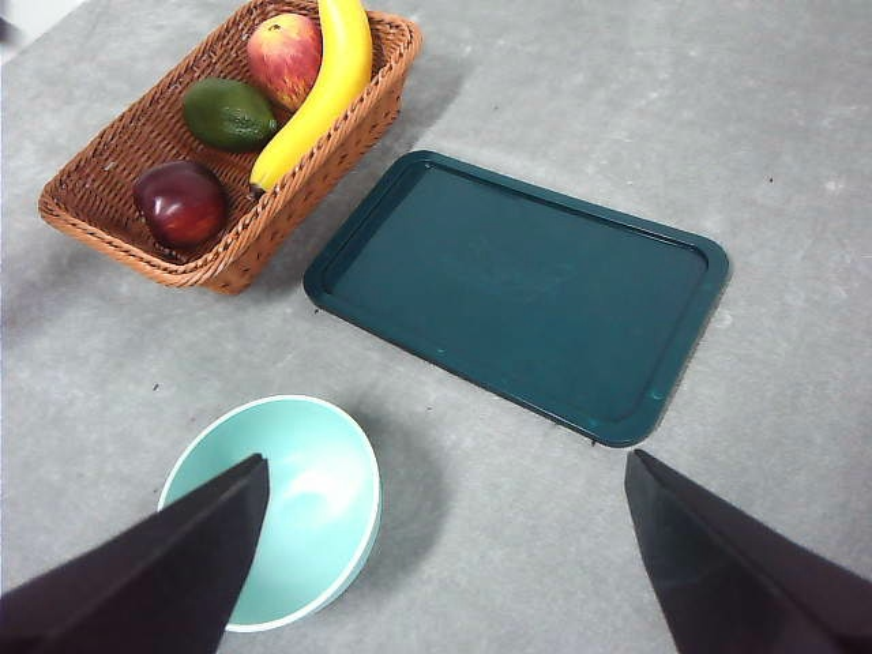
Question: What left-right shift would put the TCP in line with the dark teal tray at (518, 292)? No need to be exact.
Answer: 5 centimetres right

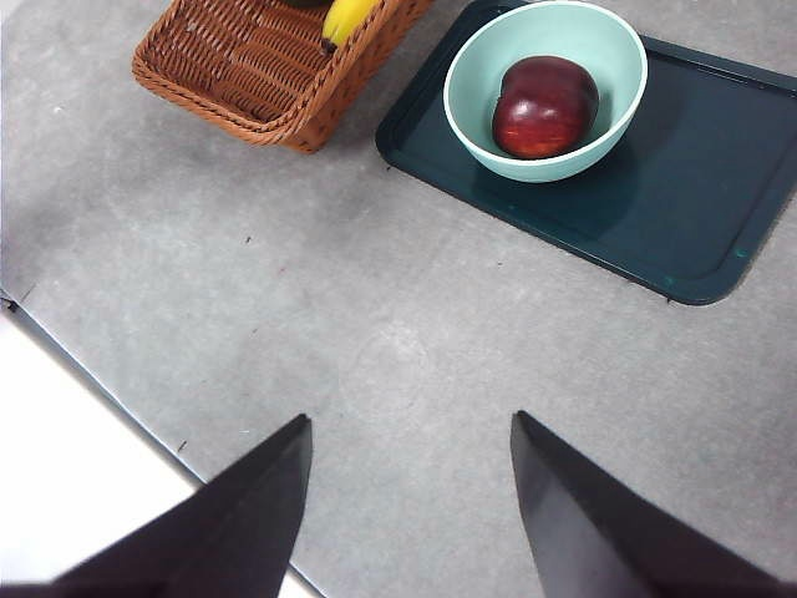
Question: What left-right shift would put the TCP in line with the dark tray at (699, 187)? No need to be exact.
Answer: 18 centimetres right

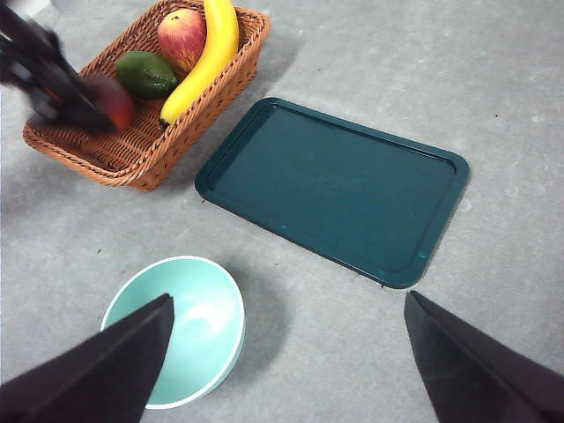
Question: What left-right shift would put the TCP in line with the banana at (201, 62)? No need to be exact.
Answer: 11 centimetres left

